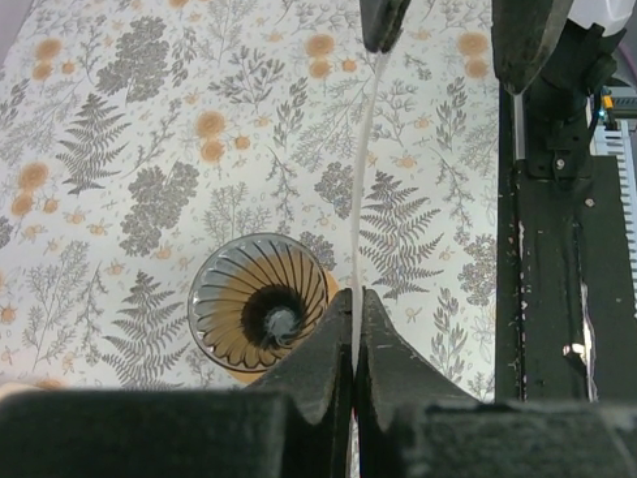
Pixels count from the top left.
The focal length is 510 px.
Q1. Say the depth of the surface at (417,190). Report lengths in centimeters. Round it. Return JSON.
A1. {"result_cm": 58}

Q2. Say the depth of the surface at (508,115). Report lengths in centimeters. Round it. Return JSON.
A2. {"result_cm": 60}

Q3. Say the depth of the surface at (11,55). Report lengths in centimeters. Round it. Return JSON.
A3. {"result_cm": 78}

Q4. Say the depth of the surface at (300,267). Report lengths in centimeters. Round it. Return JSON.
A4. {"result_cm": 42}

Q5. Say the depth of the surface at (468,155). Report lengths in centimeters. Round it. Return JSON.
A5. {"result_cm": 59}

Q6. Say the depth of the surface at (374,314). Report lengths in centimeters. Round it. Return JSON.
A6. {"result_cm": 12}

